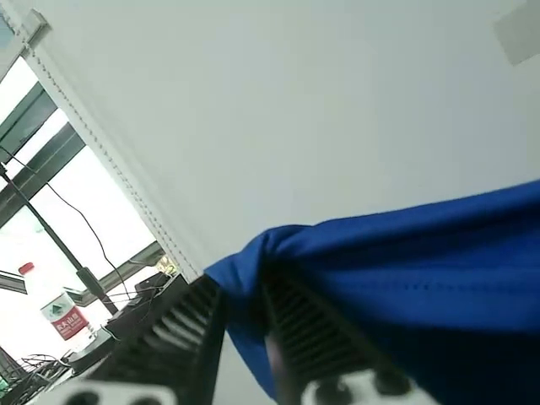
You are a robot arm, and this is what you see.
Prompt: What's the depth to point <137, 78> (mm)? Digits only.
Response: 619

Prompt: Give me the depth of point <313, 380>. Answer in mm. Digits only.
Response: 81

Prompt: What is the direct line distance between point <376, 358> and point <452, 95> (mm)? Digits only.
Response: 517

